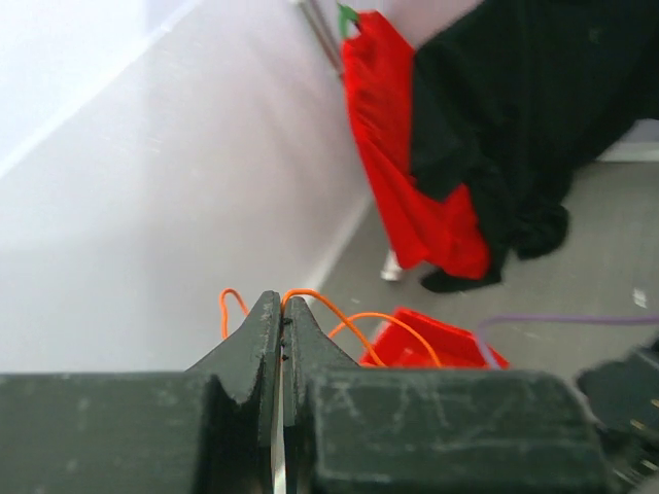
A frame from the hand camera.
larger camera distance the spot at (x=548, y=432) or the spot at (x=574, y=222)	The spot at (x=574, y=222).
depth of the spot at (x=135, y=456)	3.0 cm.
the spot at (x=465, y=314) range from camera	77.9 cm.
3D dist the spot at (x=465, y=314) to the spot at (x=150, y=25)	70.0 cm.
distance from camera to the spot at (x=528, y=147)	69.2 cm.
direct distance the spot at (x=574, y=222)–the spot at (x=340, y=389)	87.9 cm.
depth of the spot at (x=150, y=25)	67.8 cm.
